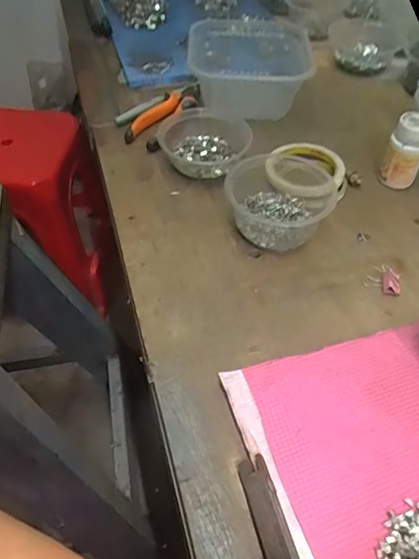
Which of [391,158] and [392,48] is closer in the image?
[391,158]

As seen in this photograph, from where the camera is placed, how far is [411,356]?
423mm

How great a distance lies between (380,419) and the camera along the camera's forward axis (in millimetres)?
388

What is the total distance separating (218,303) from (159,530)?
2.299 feet

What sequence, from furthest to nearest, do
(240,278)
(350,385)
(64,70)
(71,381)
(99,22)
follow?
(64,70) → (71,381) → (99,22) → (240,278) → (350,385)

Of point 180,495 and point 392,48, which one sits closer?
point 180,495

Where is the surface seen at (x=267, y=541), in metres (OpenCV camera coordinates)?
(0.039, 0.180, 0.326)

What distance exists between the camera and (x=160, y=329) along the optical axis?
0.452 m

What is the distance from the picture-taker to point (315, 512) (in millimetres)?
346

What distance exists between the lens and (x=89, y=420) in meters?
1.085

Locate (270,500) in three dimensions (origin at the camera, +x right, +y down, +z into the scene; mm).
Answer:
(44, 158, 340)

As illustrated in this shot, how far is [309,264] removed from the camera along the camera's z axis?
1.644 ft

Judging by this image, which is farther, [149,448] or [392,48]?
[149,448]

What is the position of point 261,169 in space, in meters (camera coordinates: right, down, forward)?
(0.061, -0.129, 0.553)

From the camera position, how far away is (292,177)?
0.607m

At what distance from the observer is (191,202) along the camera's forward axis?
0.569 meters

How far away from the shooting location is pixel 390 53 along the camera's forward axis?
759 millimetres

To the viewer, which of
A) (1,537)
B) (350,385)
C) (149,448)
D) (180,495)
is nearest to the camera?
(1,537)

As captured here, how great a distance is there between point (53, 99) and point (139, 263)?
124.9 centimetres

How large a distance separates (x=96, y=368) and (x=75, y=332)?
32.3cm

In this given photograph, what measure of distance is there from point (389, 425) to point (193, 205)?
0.320 m

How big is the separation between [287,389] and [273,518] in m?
0.103

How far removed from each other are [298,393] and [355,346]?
0.075 m
